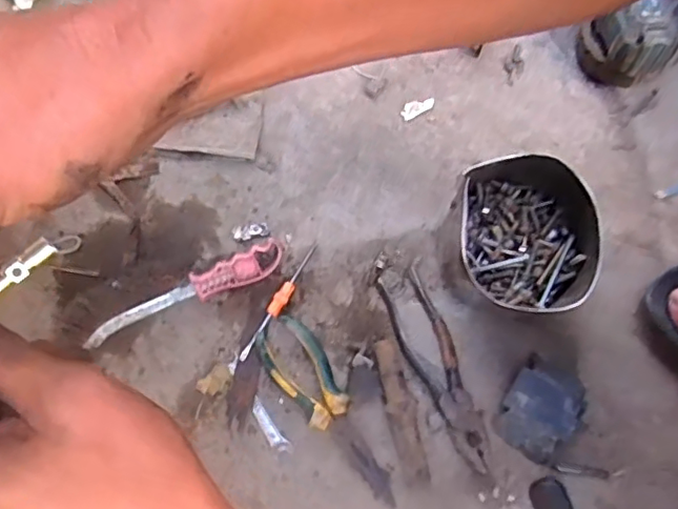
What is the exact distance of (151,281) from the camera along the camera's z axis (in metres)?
0.580

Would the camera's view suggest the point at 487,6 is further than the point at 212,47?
Yes

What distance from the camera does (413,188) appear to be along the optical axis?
640 mm

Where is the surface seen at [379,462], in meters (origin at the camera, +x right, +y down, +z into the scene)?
(0.037, 0.190, 0.552)

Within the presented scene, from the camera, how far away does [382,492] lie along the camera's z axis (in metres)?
0.539

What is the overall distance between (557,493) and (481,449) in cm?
7.3

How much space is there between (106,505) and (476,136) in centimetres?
55.1

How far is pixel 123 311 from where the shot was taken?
57.7 centimetres

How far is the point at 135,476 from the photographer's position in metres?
0.199

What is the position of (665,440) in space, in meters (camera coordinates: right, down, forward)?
(0.297, 0.169, 0.571)

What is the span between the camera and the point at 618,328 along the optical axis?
599 mm

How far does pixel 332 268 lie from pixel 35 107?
0.461 m

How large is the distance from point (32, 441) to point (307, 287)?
0.430 metres

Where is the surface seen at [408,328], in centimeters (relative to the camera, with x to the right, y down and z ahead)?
(6.7, 7.3, 59.5)

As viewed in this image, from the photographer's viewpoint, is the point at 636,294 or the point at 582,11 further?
the point at 636,294

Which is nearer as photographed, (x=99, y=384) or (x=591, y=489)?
(x=99, y=384)

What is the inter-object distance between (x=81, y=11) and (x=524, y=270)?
1.570 feet

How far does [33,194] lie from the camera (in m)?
0.177

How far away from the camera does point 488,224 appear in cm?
58.2

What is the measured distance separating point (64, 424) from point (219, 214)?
17.54 inches

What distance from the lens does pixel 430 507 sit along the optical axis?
0.541m

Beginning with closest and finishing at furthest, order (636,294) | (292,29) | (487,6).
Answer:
1. (292,29)
2. (487,6)
3. (636,294)

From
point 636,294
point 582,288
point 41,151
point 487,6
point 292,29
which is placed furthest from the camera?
point 636,294
